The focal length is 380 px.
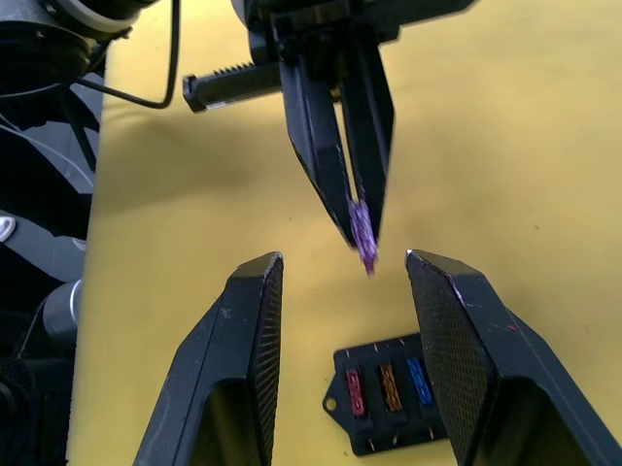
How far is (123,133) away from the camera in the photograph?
12.52 inches

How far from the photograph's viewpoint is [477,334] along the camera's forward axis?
64 mm

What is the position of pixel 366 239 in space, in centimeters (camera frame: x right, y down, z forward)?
(1.5, 0.3, 10.7)

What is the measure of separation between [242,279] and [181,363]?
2.0 centimetres

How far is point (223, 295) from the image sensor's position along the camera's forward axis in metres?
0.07

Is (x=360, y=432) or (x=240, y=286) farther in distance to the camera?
(x=360, y=432)

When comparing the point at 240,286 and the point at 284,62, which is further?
the point at 284,62

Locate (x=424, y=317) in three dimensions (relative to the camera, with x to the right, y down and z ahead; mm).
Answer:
(27, 21, 93)

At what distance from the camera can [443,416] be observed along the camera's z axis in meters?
0.08

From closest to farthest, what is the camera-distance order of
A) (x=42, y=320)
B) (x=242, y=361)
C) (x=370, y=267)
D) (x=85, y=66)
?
(x=242, y=361) < (x=370, y=267) < (x=85, y=66) < (x=42, y=320)

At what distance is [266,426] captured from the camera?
68mm

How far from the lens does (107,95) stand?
34.1 cm

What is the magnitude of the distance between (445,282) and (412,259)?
0.03 meters

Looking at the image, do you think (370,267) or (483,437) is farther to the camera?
(370,267)

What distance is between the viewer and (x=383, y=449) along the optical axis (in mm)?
175

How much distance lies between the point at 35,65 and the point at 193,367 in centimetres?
26.6

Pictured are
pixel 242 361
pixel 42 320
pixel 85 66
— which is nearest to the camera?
pixel 242 361

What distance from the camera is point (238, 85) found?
0.15m

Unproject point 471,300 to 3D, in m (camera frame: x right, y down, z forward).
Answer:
(0.029, 0.013, 0.070)

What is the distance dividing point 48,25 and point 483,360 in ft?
0.91

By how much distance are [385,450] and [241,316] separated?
144 millimetres

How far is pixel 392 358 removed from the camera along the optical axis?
0.600ft
